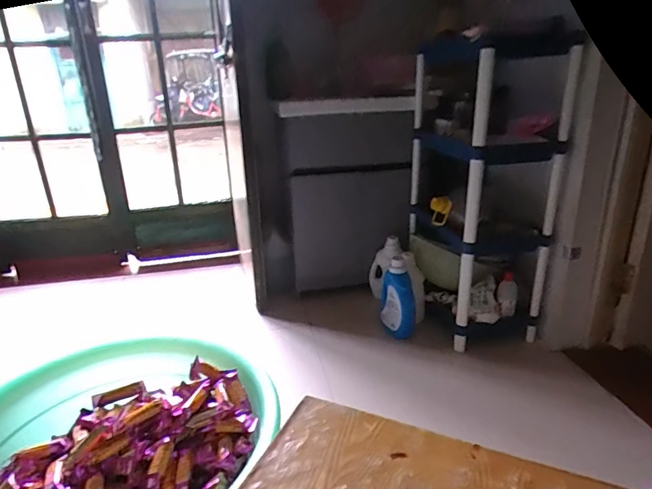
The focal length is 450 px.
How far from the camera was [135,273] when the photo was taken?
7.723 ft

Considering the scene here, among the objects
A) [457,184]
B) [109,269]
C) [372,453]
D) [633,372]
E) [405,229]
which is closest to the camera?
[372,453]

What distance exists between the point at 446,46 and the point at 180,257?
1.652 metres

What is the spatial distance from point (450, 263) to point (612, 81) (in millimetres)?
704

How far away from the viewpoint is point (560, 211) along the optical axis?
1.406 meters

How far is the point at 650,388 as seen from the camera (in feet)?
4.327

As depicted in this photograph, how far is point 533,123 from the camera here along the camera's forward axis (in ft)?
4.306

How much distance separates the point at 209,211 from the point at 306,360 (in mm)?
1142

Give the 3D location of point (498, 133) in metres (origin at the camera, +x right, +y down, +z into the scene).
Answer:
(0.523, -0.339, 1.362)

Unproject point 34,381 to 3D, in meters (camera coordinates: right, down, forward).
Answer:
(-0.508, 0.239, 0.782)

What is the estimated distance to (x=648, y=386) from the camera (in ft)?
4.351

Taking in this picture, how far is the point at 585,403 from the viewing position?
4.156ft

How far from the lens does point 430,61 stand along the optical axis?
1554 mm

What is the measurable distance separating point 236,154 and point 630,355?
1.810 meters

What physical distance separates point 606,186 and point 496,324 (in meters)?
0.550

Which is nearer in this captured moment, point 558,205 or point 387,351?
point 558,205

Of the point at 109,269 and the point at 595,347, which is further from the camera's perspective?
the point at 109,269

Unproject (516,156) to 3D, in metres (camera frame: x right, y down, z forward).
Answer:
(0.578, -0.266, 1.358)

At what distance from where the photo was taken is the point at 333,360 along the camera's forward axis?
161.0 centimetres

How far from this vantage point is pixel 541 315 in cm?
150.8

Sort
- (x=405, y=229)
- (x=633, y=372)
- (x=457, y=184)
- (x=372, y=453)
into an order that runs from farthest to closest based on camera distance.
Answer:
(x=405, y=229), (x=457, y=184), (x=633, y=372), (x=372, y=453)

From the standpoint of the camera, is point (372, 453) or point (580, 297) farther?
point (580, 297)

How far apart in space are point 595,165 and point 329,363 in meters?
1.057
